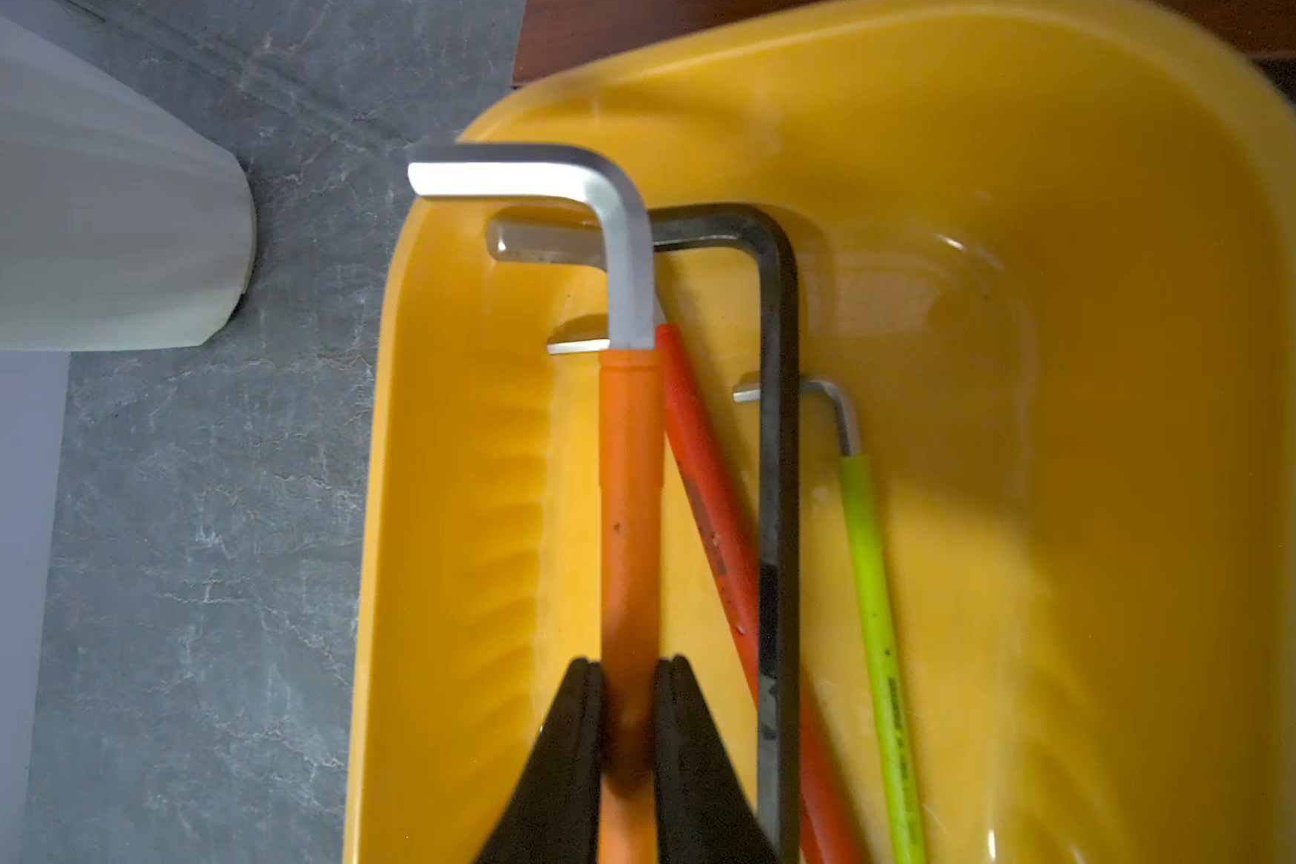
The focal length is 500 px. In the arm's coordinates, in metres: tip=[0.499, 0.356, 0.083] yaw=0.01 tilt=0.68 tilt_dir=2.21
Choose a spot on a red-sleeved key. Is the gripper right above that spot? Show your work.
Red-sleeved key: pixel (707, 511)
Where the gripper would land: (710, 604)
Gap right in the image ≈ 0.003 m
Gap up in the image ≈ 0.027 m
Image right, in the arm's axes = (cos(yaw), sin(yaw)) = (cos(0.01), sin(0.01)) = (1.000, 0.010)
Image up, in the arm's axes = (-sin(yaw), cos(yaw)) = (-0.010, 1.000)
Move = gap right × image right + gap up × image up = 0.003 × (1.000, 0.010) + 0.027 × (-0.010, 1.000) = (0.003, 0.027) m
New position = tip + move = (0.499, 0.356) + (0.003, 0.027) = (0.502, 0.383) m
Distance to move = √(0.003² + 0.027²) = 0.027 m
Lined up (within 0.02 m)? 0.027 ≥ 0.02, so no
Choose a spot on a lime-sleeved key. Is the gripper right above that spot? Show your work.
Lime-sleeved key: pixel (873, 590)
Where the gripper would land: (710, 604)
Gap right in the image ≈ 0.044 m
Gap up in the image ≈ 0.010 m
Image right, in the arm's axes = (cos(yaw), sin(yaw)) = (cos(0.01), sin(0.01)) = (1.000, 0.010)
Image up, in the arm's axes = (-sin(yaw), cos(yaw)) = (-0.010, 1.000)
Move = gap right × image right + gap up × image up = 0.044 × (1.000, 0.010) + 0.010 × (-0.010, 1.000) = (0.044, 0.010) m
New position = tip + move = (0.499, 0.356) + (0.044, 0.010) = (0.543, 0.366) m
Distance to move = √(0.044² + 0.010²) = 0.045 m
Lined up (within 0.02 m)? 0.045 ≥ 0.02, so no
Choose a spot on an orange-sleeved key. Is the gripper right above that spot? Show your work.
Orange-sleeved key: pixel (632, 511)
Where the gripper would land: (710, 604)
Gap right in the image ≈ 0.009 m, ignoring height (the point only appears left of the landing spot because of the viewpoint)
Gap up in the image ≈ 0.034 m
Image right, in the arm's axes = (cos(yaw), sin(yaw)) = (cos(0.01), sin(0.01)) = (1.000, 0.010)
Image up, in the arm's axes = (-sin(yaw), cos(yaw)) = (-0.010, 1.000)
Move = gap right × image right + gap up × image up = 0.009 × (1.000, 0.010) + 0.034 × (-0.010, 1.000) = (0.009, 0.034) m
New position = tip + move = (0.499, 0.356) + (0.009, 0.034) = (0.508, 0.390) m
Distance to move = √(0.009² + 0.034²) = 0.035 m
Lined up (within 0.02 m)? 0.035 ≥ 0.02, so no
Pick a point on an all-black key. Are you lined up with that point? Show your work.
All-black key: pixel (778, 473)
Where the gripper would land: (710, 604)
Gap right in the image ≈ 0.023 m
Gap up in the image ≈ 0.038 m
Image right, in the arm's axes = (cos(yaw), sin(yaw)) = (cos(0.01), sin(0.01)) = (1.000, 0.010)
Image up, in the arm's axes = (-sin(yaw), cos(yaw)) = (-0.010, 1.000)
Move = gap right × image right + gap up × image up = 0.023 × (1.000, 0.010) + 0.038 × (-0.010, 1.000) = (0.023, 0.038) m
New position = tip + move = (0.499, 0.356) + (0.023, 0.038) = (0.522, 0.394) m
Distance to move = √(0.023² + 0.038²) = 0.044 m
Lined up (within 0.02 m)? 0.044 ≥ 0.02, so no
